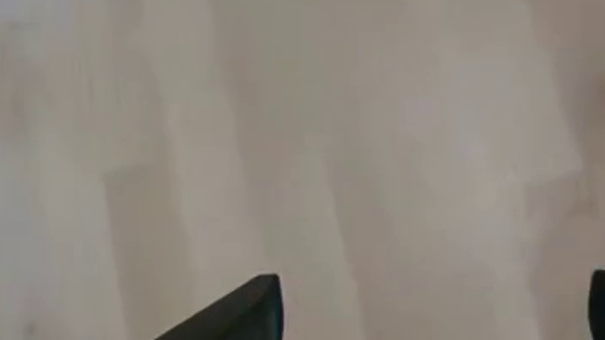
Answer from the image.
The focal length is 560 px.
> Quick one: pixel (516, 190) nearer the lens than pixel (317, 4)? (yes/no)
yes
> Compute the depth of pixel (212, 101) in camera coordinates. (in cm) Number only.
35.7
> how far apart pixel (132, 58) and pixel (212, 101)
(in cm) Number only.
6.3
